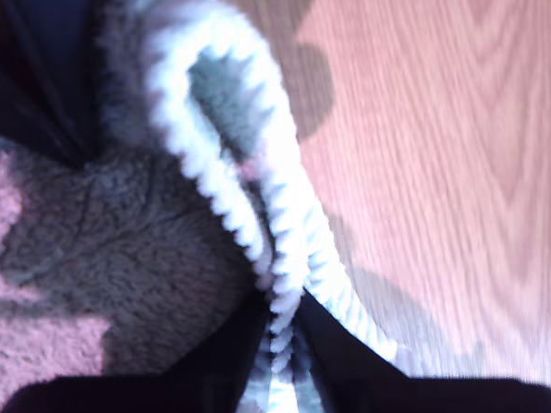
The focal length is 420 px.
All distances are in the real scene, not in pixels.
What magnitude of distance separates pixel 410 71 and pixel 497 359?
12.5cm

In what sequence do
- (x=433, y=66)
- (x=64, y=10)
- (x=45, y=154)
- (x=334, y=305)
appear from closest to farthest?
(x=64, y=10) < (x=45, y=154) < (x=334, y=305) < (x=433, y=66)

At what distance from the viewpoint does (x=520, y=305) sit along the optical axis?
17.9 centimetres

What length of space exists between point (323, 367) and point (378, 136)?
9.3 cm

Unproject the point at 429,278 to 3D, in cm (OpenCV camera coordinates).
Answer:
(5.9, 2.8, 16.2)

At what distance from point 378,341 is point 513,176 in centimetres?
8.9

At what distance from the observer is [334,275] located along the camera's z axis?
5.36 inches

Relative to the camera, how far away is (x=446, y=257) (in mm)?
165

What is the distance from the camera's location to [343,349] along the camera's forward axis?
0.088 m

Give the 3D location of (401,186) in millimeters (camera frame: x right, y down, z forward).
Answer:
(47, -8, 155)

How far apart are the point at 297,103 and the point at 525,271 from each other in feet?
0.407

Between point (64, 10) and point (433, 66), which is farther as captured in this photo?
point (433, 66)

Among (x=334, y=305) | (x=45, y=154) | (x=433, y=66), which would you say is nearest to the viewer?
(x=45, y=154)

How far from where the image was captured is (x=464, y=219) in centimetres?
16.6

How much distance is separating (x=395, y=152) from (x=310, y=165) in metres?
0.035

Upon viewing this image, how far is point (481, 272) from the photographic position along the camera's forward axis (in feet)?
0.560

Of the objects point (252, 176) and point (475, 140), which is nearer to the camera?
point (252, 176)

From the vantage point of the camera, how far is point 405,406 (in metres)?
0.053

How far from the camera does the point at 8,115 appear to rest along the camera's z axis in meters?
0.079

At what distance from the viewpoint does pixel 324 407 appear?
83mm

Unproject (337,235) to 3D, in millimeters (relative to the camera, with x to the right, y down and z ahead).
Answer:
(22, 10, 147)

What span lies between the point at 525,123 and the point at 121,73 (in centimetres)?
15.7

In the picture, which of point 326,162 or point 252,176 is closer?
point 252,176
